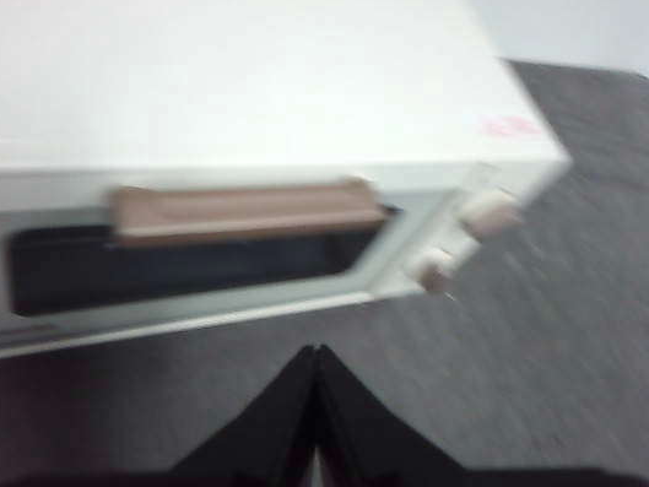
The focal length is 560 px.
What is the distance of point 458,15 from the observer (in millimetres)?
420

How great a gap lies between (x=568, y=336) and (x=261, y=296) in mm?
337

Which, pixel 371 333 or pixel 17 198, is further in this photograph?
pixel 371 333

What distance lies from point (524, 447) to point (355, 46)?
13.88 inches

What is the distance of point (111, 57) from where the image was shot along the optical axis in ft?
0.87

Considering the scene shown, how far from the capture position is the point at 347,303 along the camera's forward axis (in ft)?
1.62

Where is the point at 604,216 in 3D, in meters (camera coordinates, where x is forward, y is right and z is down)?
(0.712, 0.352, -0.034)

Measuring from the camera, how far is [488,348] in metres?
0.52

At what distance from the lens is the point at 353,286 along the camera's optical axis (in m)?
0.45

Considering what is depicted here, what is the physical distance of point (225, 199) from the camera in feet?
0.85

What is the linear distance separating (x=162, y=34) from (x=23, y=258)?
0.13 meters

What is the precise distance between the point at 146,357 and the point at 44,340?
7.5 cm

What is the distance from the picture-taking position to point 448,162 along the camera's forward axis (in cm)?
31.8

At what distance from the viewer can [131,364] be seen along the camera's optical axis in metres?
0.40

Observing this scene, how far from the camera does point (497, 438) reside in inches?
18.42

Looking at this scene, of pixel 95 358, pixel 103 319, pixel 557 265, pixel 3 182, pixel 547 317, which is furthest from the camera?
pixel 557 265

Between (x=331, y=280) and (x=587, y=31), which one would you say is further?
(x=587, y=31)

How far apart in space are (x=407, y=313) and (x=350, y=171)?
9.92 inches

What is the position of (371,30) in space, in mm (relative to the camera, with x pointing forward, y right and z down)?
(364, 30, -138)

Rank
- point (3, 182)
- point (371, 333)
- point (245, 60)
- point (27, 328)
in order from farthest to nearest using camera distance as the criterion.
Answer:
point (371, 333)
point (27, 328)
point (245, 60)
point (3, 182)

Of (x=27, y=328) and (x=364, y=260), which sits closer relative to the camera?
(x=27, y=328)

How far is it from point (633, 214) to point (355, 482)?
775mm

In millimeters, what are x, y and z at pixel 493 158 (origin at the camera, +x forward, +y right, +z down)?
(332, 100, -50)
